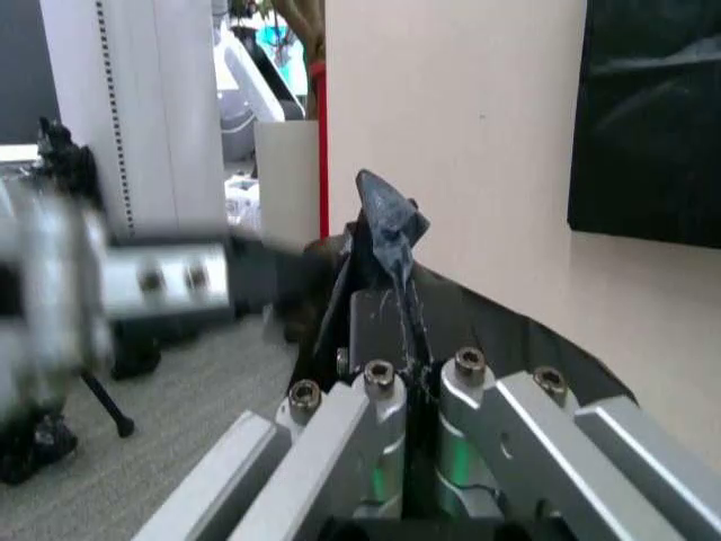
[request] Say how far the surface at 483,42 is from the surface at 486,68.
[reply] Roughly 2.3 cm in a straight line.
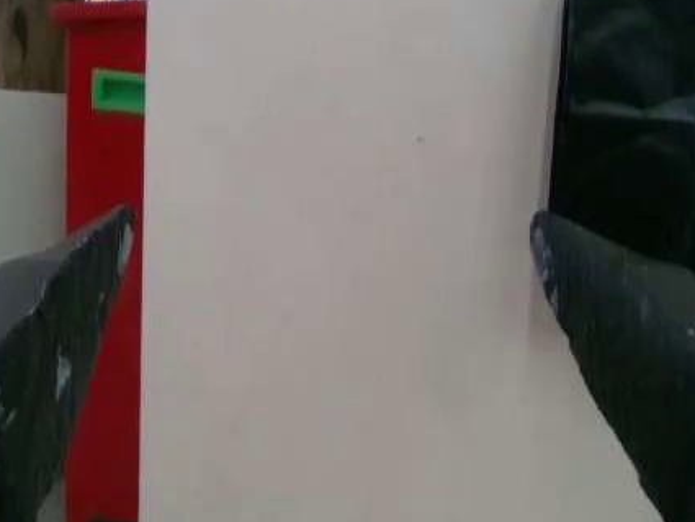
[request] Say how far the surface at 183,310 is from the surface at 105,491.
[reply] Roughly 33.8 cm in a straight line.
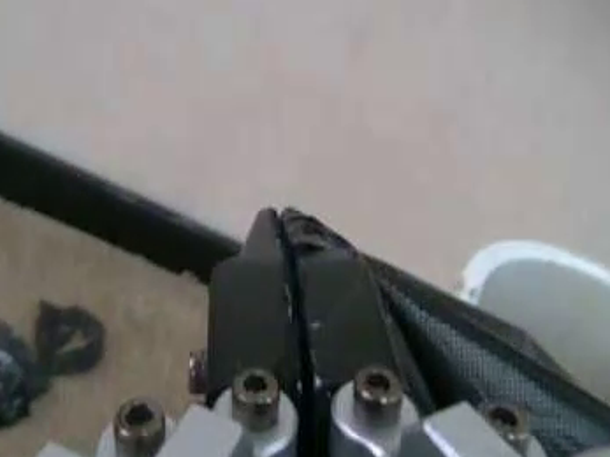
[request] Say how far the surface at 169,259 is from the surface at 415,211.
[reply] Roughly 24.5 cm in a straight line.
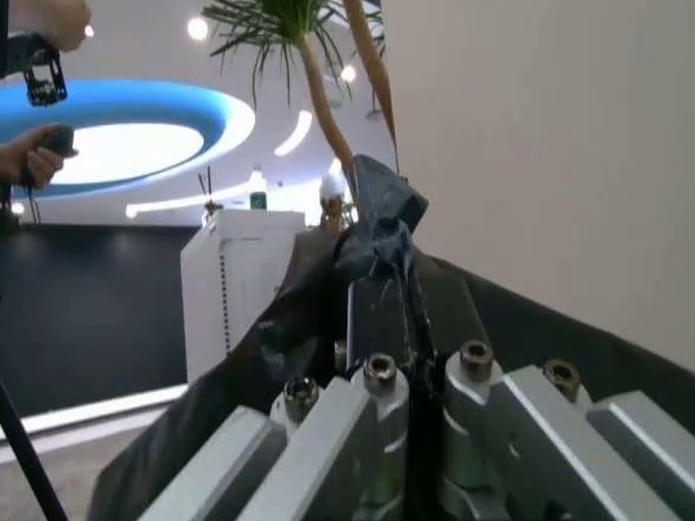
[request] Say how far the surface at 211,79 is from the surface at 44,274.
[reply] Roughly 284.4 cm in a straight line.
